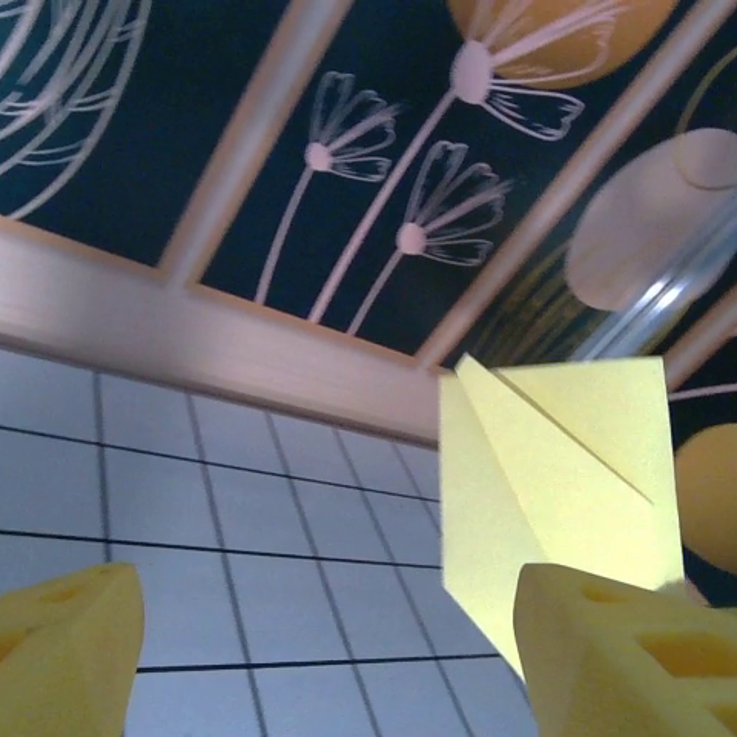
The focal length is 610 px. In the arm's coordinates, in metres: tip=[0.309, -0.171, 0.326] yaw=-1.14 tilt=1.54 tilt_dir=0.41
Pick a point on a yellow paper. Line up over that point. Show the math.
Yellow paper: at (555, 452)
Going straight down, the gripper lands: below the picture
Gap right in the picture ≈ 0.124 m
Gap up in the picture ≈ 0.142 m
Picture right, in the arm's axes = (cos(yaw), sin(yaw)) = (cos(-1.14), sin(-1.14)) = (0.418, -0.909)
Picture up, in the arm's axes = (-sin(yaw), cos(yaw)) = (0.909, 0.418)
Move = gap right × picture right + gap up × picture up = 0.124 × (0.418, -0.909) + 0.142 × (0.909, 0.418) = (0.181, -0.053) m
Target = tip + move = (0.309, -0.171) + (0.181, -0.053) = (0.490, -0.224) m
Length of the move = √(0.181² + (-0.053)²) = 0.189 m
Already lined up (within 0.02 m)? 0.189 ≥ 0.02, so no
